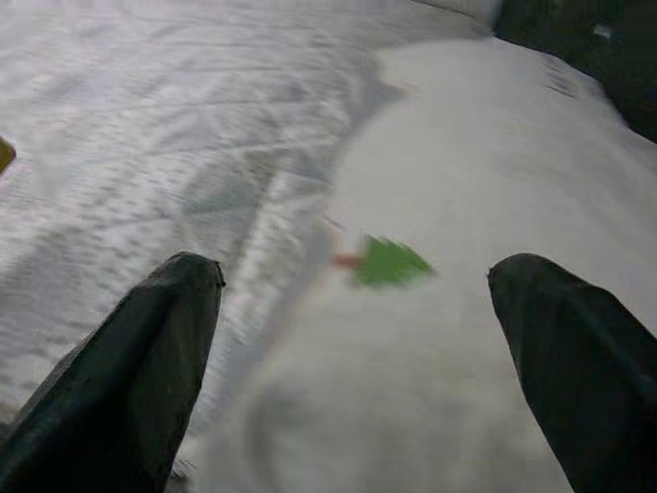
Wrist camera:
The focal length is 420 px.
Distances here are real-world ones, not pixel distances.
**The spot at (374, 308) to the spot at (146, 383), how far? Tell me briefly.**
17.2 cm

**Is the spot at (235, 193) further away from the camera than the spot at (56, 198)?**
Yes.

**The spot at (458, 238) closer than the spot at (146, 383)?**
No.

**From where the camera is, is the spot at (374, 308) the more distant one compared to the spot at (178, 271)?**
Yes.

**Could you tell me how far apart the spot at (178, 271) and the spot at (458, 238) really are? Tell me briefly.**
I get 19.2 cm.

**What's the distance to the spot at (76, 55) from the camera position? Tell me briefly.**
Roughly 58.1 cm from the viewpoint.

